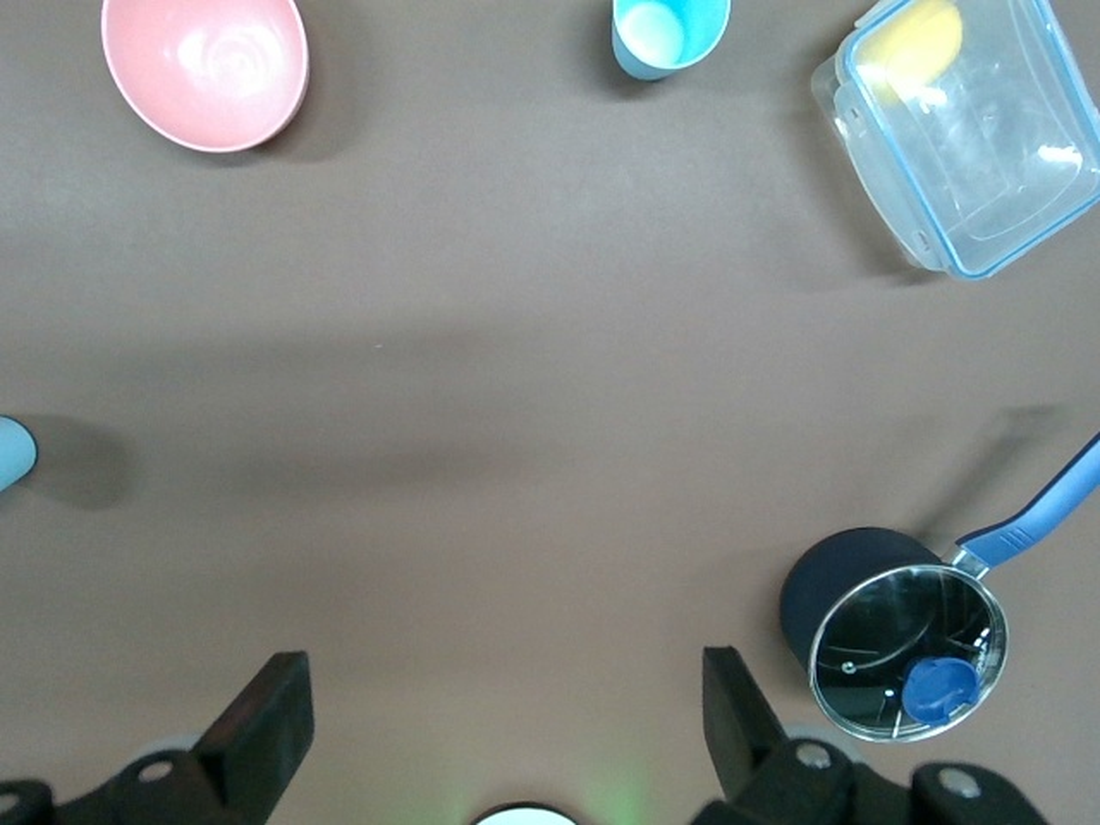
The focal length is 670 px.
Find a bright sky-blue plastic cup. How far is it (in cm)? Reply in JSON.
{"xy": [659, 35], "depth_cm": 50.5}
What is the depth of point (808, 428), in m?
0.594
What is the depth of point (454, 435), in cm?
58.4
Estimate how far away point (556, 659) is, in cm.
64.5
